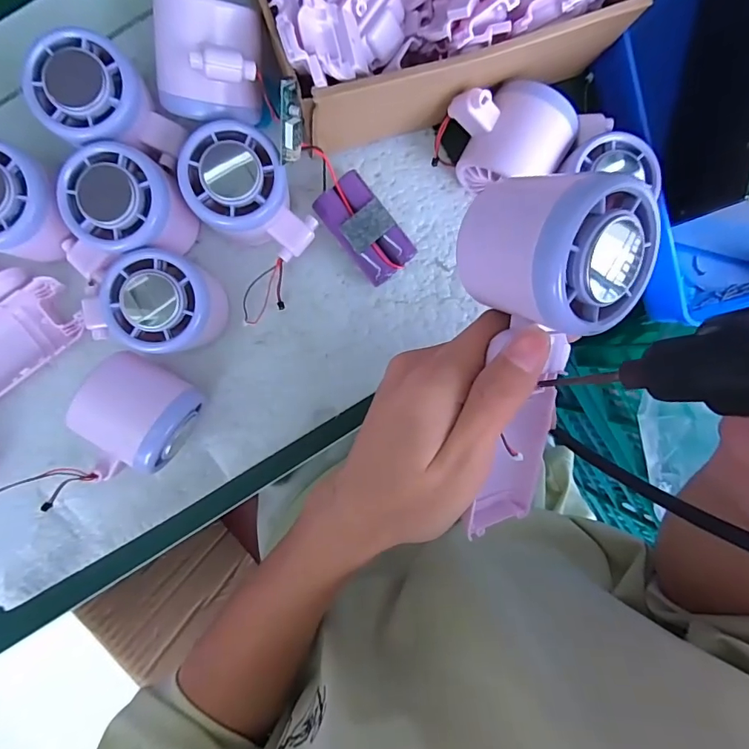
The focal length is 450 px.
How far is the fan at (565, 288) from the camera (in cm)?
20.4
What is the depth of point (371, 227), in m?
0.280
